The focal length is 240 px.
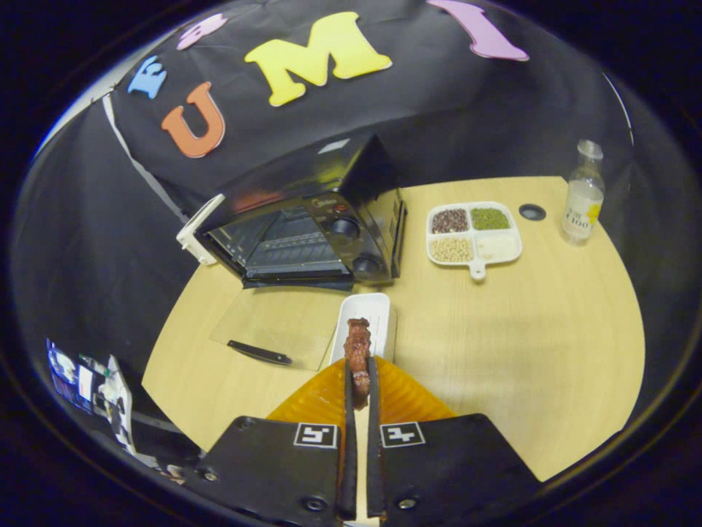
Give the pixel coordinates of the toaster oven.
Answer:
(311, 227)

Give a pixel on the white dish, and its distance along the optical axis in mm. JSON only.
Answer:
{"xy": [376, 311], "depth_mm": 319}

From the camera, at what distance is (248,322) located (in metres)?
0.435

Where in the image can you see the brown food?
[357, 351]

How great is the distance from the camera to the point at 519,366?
0.203 metres

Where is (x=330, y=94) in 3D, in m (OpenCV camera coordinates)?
(-0.059, -0.500, 0.446)

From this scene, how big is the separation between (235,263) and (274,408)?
328mm

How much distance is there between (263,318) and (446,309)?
1.085ft

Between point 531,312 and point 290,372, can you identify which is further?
point 290,372

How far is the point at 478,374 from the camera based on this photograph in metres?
0.222

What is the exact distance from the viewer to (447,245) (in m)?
0.360

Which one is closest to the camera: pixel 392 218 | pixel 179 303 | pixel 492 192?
pixel 392 218

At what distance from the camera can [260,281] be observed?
1.511 feet

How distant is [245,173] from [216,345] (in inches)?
24.59

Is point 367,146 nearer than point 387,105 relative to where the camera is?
Yes

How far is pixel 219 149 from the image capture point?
24.56 inches

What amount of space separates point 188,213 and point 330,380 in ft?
3.847

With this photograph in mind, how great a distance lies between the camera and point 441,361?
0.255 metres

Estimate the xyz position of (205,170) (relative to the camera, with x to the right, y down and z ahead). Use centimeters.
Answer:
(-56.3, -40.7, 70.4)

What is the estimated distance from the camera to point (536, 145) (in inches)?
15.24
